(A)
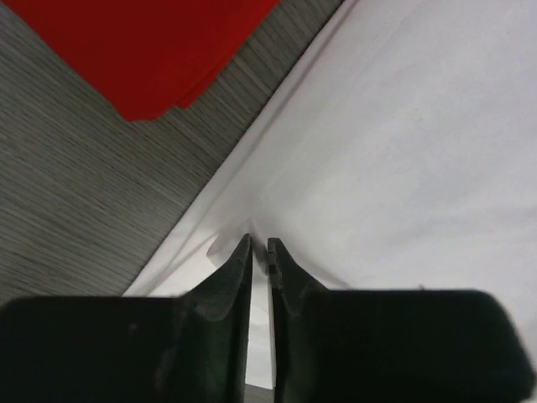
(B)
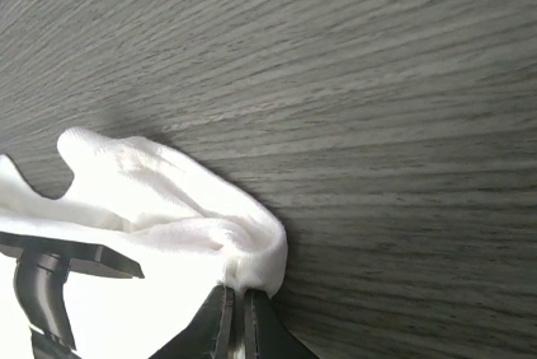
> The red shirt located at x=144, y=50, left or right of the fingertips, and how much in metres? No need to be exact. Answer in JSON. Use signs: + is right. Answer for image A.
{"right_m": -0.03}
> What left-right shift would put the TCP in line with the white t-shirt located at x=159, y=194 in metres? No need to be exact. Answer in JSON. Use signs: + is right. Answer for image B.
{"right_m": -0.03}
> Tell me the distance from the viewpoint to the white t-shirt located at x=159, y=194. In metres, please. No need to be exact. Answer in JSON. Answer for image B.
{"value_m": 0.17}
